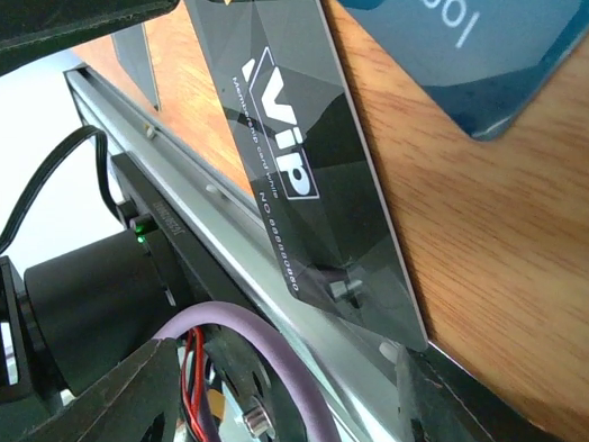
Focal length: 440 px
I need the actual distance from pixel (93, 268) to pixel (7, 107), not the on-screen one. Estimated: 0.325 metres.
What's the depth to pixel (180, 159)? That's 0.233 metres.
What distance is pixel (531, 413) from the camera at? Looks like 0.061 metres.
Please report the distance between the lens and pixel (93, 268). It's 0.183 metres away.
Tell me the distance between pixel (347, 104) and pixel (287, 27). Straight line: 0.018 metres.
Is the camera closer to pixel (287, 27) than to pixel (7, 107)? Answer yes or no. yes
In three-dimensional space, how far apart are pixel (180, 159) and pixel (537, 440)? About 0.208 metres apart.
